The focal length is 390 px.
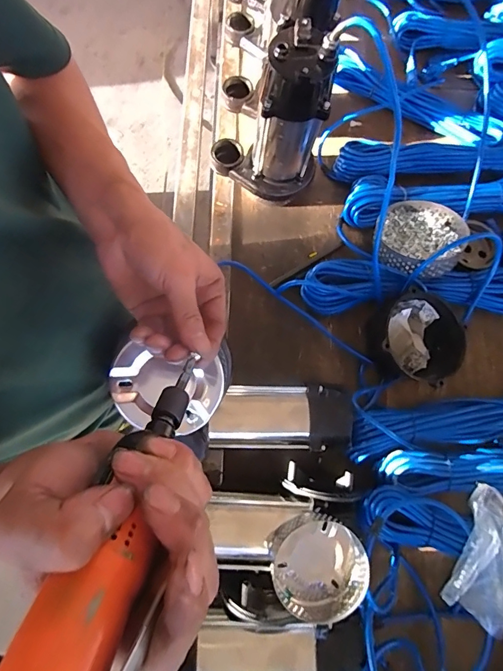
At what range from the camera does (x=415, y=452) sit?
0.581 m

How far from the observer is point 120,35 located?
1.887m

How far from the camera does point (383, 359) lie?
0.641 meters

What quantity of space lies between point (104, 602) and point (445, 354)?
1.986ft

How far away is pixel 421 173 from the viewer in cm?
71.7

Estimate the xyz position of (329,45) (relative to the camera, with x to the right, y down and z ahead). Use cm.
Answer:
(9.0, -34.0, 43.3)

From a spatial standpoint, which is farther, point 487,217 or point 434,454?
point 487,217

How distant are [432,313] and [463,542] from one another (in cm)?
30.9

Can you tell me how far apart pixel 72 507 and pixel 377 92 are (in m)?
0.841

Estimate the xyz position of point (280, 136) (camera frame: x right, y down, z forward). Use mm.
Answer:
(39, -280, 526)

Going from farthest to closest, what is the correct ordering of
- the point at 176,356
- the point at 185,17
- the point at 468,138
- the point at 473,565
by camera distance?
1. the point at 185,17
2. the point at 468,138
3. the point at 473,565
4. the point at 176,356

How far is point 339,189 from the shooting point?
718 mm

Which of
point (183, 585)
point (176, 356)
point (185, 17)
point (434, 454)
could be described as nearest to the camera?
point (183, 585)

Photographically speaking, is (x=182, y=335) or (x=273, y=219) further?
(x=273, y=219)

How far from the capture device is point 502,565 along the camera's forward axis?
539 millimetres

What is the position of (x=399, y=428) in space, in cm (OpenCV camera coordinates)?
(21.0, 12.9, 59.1)

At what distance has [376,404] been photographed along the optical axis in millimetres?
623

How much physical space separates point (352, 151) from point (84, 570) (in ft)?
2.360

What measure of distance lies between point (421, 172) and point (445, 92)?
22.4 centimetres

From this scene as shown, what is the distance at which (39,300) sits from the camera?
11.38 inches

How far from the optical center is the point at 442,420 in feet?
1.980

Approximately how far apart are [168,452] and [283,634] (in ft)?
1.371
